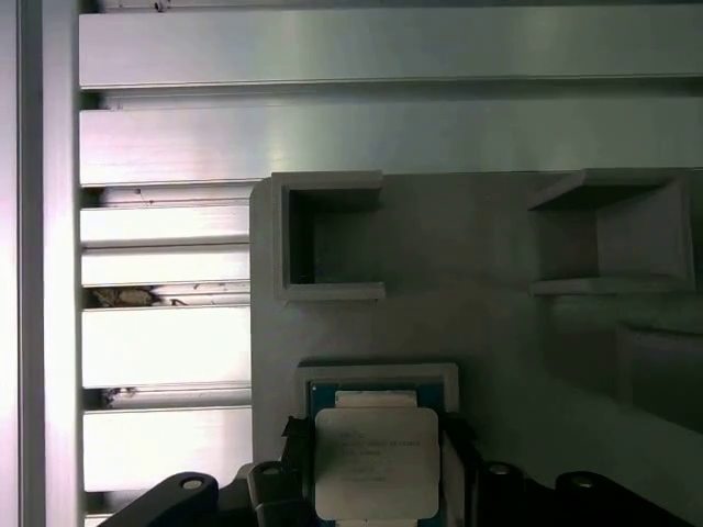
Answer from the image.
- Give an estimate of the distance between the point at x=176, y=423 and the cpu located at x=378, y=461. Give it in centimetres. Format: JSON
- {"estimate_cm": 8.1}
- Measure the point at x=211, y=508 to the point at x=116, y=469, straight line. Give it in centimetres. Format: JSON
- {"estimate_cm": 9.6}
- The point at x=176, y=423 vs the cpu located at x=378, y=461: how much deeper into the scene is the first (centimetres)? Format: JSON
- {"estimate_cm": 2.4}
- What's the z-distance of the point at x=116, y=469 from the camera (centimetres)? Format: JSON
- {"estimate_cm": 16.8}
- Distance of the point at x=203, y=25 from the lens (centimetres)? Format: JSON
- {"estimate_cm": 17.5}
